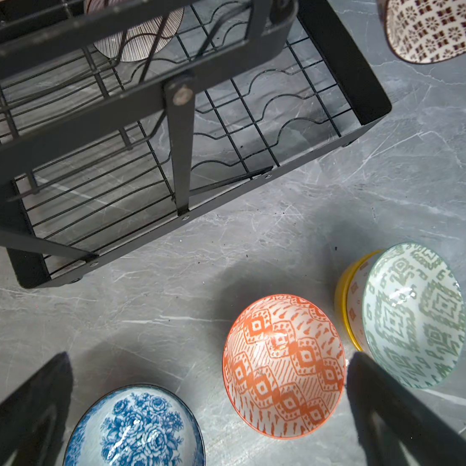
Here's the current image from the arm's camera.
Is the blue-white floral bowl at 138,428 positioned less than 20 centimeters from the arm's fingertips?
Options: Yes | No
No
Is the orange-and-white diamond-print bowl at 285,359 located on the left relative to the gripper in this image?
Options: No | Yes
No
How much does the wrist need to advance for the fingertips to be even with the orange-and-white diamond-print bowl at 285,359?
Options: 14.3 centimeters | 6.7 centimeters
14.3 centimeters
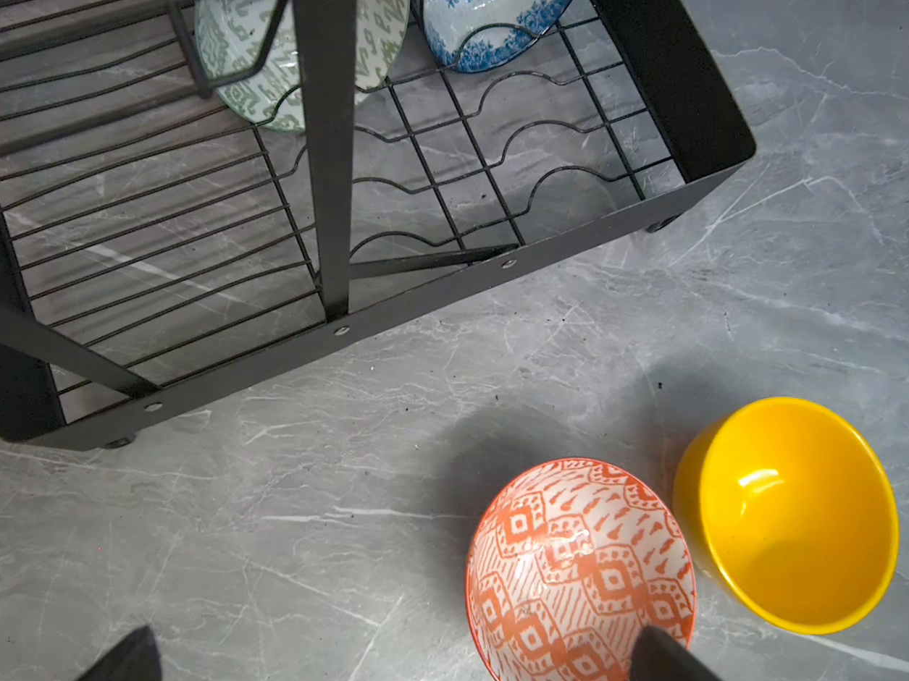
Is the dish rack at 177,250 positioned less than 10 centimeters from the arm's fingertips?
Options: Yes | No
No
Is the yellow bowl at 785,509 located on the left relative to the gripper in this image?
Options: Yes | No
No
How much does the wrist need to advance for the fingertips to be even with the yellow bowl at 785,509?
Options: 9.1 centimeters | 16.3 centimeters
16.3 centimeters
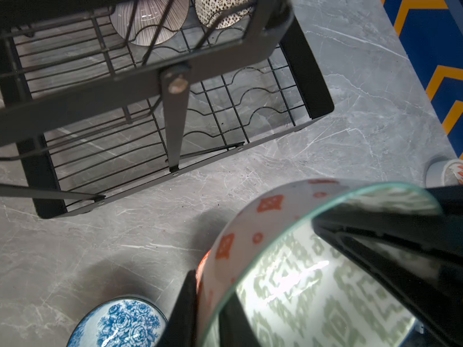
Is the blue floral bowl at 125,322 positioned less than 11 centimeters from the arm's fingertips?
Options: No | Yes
No
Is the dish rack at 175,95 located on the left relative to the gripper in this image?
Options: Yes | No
Yes
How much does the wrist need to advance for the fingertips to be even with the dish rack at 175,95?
2.2 centimeters
